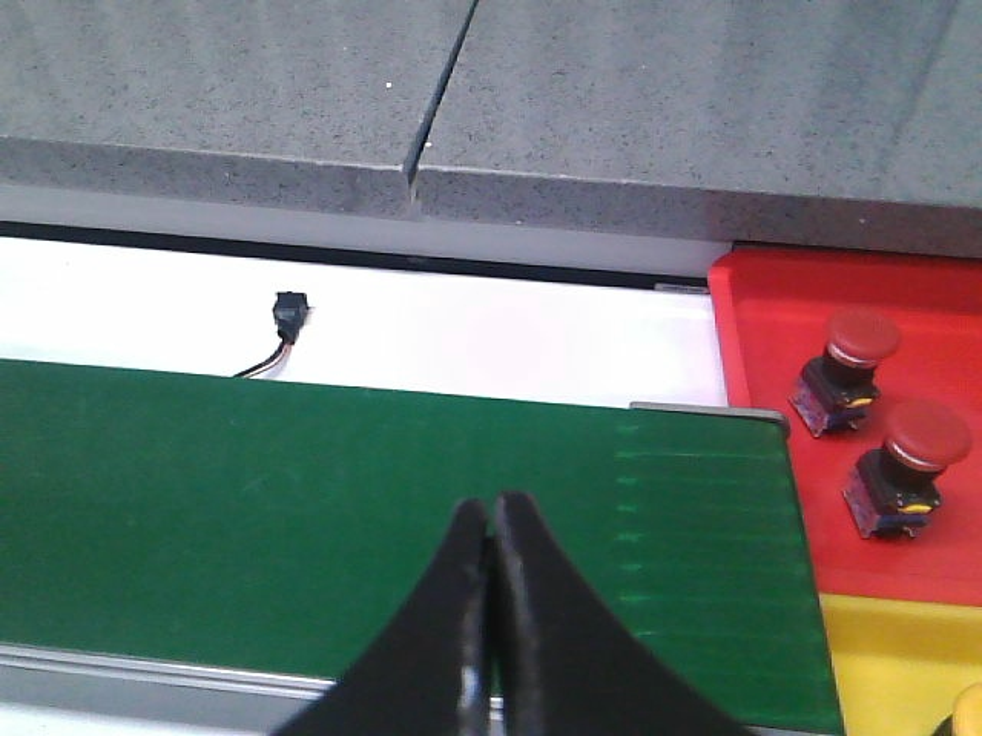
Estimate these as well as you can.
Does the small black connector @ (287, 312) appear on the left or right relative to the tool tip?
left
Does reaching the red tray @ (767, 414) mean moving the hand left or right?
right
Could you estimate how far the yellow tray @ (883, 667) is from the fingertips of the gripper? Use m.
0.329
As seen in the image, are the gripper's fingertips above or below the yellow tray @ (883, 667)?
Above.
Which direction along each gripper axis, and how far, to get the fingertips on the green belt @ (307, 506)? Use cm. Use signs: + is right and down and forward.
-8.6, 11.7, 20.0
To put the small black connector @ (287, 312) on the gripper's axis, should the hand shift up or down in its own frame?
down
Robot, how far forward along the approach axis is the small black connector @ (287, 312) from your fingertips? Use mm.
391
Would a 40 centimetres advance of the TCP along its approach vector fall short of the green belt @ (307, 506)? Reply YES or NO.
NO.
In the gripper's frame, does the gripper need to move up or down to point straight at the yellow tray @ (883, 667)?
down
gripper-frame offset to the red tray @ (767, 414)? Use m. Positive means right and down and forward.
0.136, 0.092, 0.247
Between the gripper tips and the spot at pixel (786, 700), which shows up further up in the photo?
The gripper tips.
